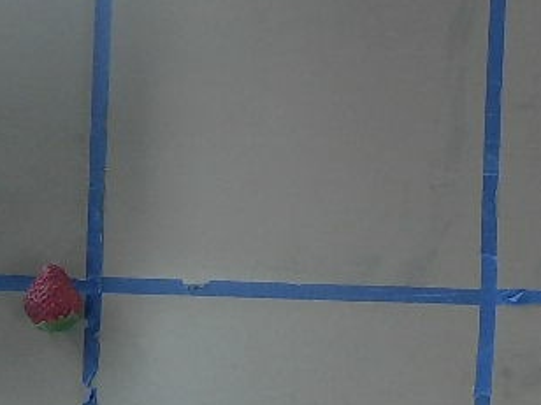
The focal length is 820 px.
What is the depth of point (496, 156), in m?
0.508
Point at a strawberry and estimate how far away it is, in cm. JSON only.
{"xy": [55, 304], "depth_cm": 48.0}
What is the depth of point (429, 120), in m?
0.506
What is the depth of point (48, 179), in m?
0.500
